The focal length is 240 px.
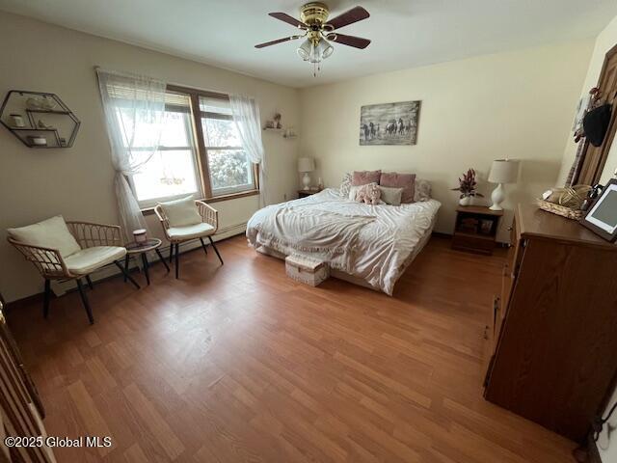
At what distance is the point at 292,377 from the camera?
1.53 metres

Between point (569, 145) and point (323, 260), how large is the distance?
3049 mm

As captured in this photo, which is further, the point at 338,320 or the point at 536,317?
the point at 338,320

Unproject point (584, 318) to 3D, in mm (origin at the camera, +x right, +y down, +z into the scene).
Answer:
(1198, 378, 1048)

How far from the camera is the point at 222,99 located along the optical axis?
3.51 meters

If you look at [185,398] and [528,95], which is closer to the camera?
[185,398]

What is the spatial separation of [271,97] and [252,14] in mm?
2193

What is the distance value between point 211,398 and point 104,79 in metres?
3.07

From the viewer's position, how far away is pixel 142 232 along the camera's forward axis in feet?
8.64

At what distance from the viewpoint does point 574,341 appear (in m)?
1.08

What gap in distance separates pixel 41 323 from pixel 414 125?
4.80 m

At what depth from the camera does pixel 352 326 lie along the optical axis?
76.9 inches

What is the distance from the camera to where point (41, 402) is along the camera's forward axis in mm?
1365

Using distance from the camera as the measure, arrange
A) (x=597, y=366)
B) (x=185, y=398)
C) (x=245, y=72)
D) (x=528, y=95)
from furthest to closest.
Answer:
(x=245, y=72) > (x=528, y=95) > (x=185, y=398) > (x=597, y=366)

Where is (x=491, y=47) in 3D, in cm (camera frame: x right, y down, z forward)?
(210, -211, 278)

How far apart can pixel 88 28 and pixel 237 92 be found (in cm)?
171

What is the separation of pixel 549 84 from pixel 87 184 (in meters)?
5.18

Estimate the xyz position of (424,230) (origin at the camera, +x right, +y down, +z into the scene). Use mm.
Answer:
(1295, -16, 2693)

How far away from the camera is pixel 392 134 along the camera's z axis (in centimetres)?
383

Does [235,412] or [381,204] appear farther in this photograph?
[381,204]

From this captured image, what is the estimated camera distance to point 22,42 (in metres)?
2.00

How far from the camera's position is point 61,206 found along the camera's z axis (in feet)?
7.73

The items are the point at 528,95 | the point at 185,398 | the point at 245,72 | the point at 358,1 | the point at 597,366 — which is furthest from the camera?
the point at 245,72
